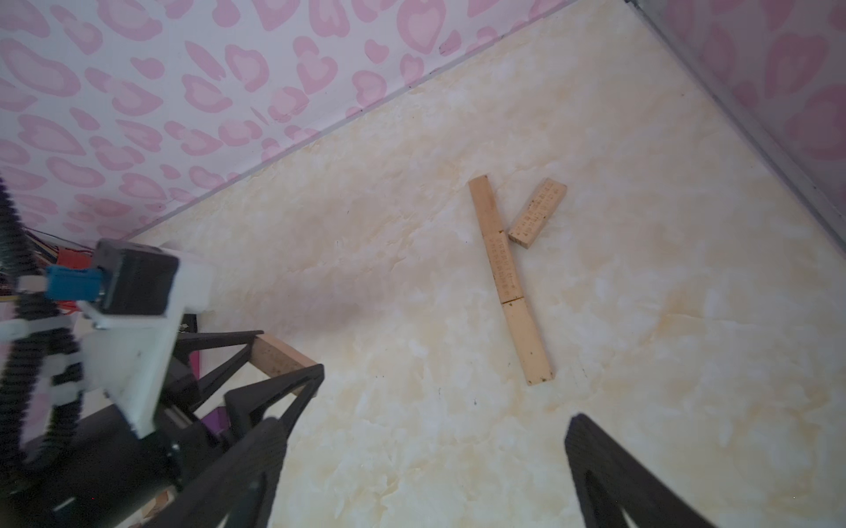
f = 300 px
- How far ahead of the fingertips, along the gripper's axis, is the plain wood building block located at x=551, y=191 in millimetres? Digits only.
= 266
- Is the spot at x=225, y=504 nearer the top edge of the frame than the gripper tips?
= no
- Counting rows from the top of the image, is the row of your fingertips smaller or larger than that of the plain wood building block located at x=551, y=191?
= larger
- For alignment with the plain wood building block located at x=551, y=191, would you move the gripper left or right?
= right
